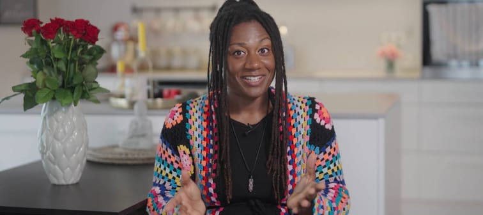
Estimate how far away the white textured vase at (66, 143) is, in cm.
213.7
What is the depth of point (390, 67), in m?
5.25
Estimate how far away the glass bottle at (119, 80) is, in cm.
394.3
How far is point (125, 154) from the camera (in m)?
2.51
